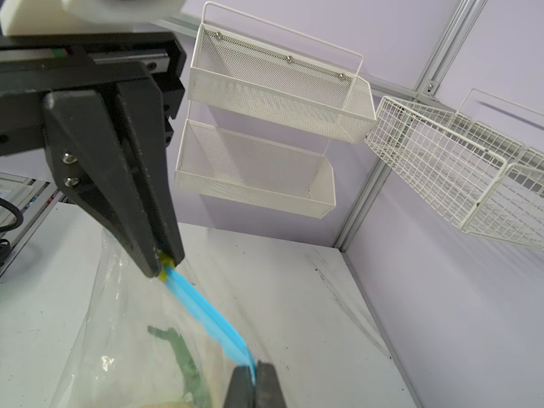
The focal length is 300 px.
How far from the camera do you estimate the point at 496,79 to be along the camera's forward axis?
545 mm

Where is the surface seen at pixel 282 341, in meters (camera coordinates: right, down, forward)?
(0.016, 0.234, 0.537)

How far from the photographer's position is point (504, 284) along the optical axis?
0.468m

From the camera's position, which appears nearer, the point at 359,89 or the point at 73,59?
the point at 73,59

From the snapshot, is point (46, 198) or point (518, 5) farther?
point (46, 198)

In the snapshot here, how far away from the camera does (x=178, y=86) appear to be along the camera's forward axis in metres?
0.174

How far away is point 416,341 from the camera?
59.0cm

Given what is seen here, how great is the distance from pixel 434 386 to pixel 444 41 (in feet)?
2.028

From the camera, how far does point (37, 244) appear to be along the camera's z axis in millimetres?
523

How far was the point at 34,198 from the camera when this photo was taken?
61.5cm

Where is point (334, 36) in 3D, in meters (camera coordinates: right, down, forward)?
(0.120, -0.307, 0.602)

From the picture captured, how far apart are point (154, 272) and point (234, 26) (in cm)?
54.2

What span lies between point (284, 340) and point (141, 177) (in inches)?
18.81

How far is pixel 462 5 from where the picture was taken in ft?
2.007

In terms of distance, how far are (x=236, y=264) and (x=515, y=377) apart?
1.580 ft

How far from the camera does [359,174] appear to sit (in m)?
0.783

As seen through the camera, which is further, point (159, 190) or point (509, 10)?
point (509, 10)
